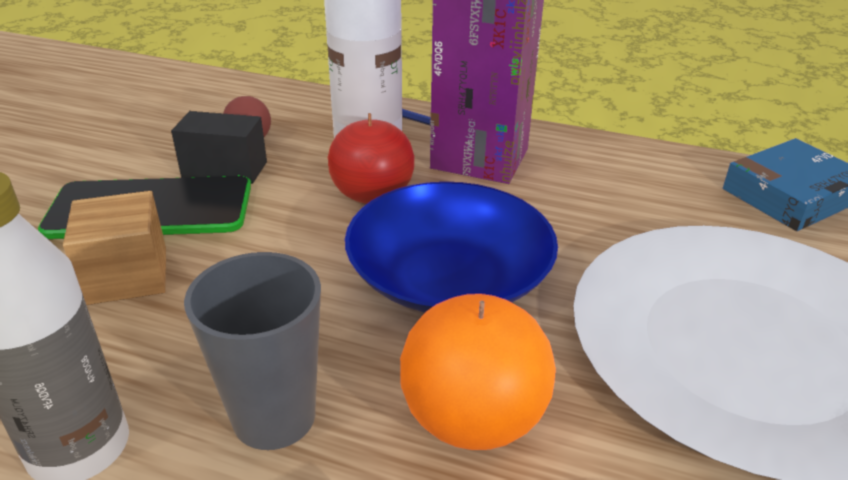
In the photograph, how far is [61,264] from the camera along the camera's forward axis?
1.072ft

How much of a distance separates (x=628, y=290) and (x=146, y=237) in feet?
1.037

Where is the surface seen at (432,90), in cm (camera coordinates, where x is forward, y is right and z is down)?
(58.6, 0.7, -12.0)

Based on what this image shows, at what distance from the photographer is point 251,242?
54.1cm

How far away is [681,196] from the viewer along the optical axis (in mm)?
598

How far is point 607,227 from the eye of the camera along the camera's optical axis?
56.2 cm

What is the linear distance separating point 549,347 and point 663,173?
12.19 inches

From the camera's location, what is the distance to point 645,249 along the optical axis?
0.517 metres

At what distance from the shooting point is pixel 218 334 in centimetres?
33.1

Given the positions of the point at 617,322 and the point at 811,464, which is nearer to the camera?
the point at 811,464

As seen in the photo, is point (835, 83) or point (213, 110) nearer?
point (213, 110)

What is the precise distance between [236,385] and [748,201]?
0.437 metres

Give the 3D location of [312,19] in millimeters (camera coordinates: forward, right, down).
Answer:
(2863, -439, -868)

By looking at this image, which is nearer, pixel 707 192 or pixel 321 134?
pixel 707 192

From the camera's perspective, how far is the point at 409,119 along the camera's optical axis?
70.3cm

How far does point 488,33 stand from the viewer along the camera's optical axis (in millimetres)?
542

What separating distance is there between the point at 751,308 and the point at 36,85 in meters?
0.710
